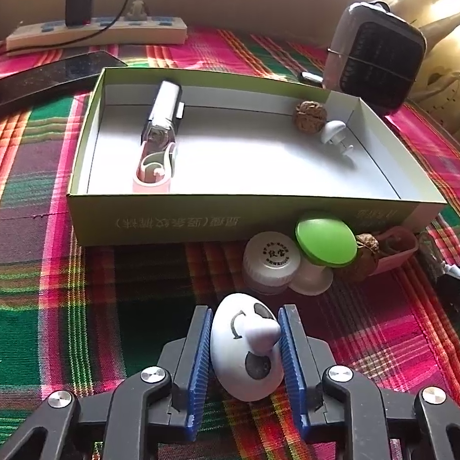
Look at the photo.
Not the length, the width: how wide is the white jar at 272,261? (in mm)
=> 26 mm
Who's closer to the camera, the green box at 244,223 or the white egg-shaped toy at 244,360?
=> The white egg-shaped toy
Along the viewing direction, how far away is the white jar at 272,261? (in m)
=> 0.141 m
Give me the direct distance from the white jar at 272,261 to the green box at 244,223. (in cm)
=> 2.5 cm
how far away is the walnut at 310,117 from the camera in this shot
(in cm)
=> 24.4 cm
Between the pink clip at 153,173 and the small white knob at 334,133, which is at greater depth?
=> The small white knob
